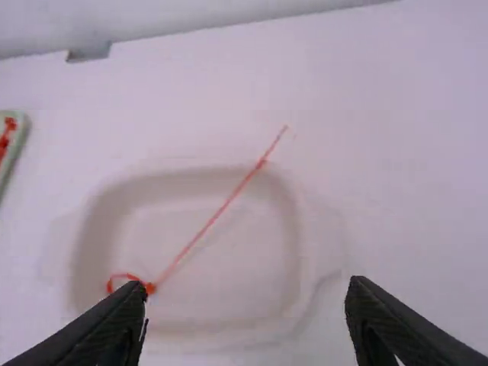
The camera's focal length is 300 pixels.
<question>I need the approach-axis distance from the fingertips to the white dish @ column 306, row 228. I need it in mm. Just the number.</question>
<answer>122</answer>
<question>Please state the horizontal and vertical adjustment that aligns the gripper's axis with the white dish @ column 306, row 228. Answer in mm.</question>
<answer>right by 45, then down by 56</answer>
